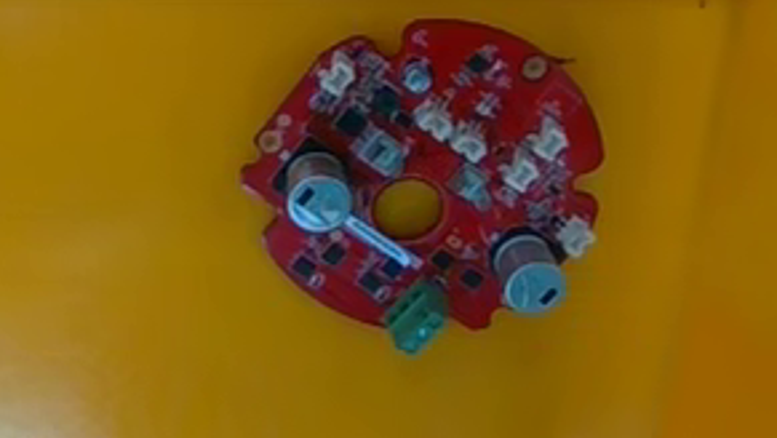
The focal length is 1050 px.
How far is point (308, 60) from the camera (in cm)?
27.2
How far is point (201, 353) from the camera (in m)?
0.299
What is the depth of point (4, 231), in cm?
28.2
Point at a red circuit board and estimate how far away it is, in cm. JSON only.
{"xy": [513, 100], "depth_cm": 26.7}
